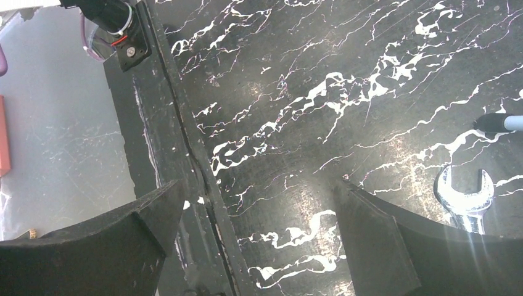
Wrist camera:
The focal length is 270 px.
Measure the gap from the fingertips to the silver wrench. -> 23.1cm
